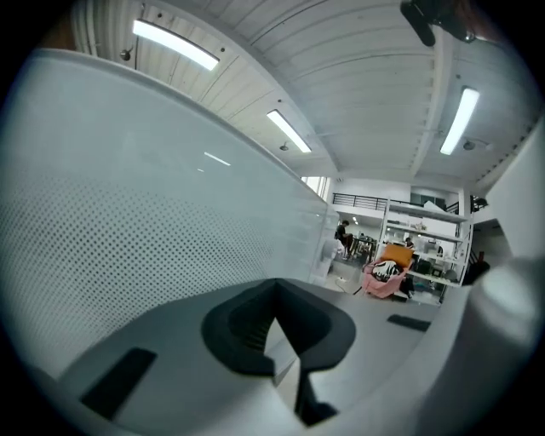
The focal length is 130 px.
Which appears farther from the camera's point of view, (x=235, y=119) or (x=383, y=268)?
(x=235, y=119)

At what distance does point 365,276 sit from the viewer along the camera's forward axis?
1.737m

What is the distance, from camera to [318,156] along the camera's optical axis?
10.059 feet

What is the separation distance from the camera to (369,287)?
1.605m

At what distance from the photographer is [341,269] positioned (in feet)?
9.205

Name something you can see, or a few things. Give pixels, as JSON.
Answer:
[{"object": "door", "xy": [128, 220]}]

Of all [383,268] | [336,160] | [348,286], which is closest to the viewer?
[383,268]

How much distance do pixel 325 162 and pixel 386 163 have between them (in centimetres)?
155.9

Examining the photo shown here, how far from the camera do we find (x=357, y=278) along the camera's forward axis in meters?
2.407

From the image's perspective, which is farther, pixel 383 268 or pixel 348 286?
pixel 348 286

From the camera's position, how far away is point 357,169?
2.919 m

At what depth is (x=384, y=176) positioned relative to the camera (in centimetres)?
247.9

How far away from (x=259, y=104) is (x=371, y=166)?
2951 millimetres

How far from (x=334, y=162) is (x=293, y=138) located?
53.24 inches

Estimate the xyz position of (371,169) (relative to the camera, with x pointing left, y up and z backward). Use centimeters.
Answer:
(-253.7, 125.8, -268.8)

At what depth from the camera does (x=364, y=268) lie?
1.814 metres

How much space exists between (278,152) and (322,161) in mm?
1244

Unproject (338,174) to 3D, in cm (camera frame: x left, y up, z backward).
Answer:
(-183.2, 120.0, -324.1)
